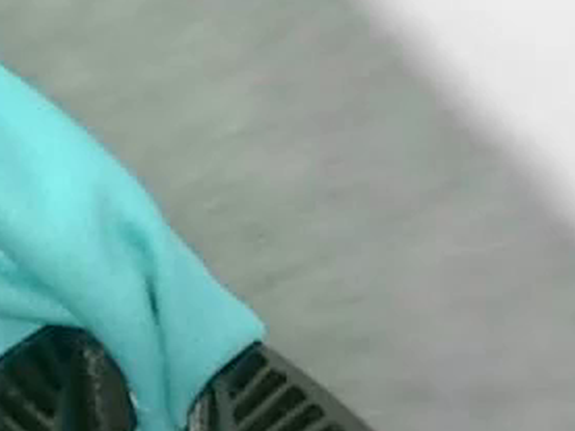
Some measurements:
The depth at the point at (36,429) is 10.6 cm.
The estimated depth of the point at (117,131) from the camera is 43.3 cm.
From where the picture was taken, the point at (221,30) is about 48.6 cm away.
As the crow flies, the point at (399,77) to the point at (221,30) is 11.4 cm.
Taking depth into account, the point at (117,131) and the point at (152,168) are 2.4 cm apart.
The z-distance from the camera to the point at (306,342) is 44.9 cm.
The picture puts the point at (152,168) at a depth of 43.6 cm.
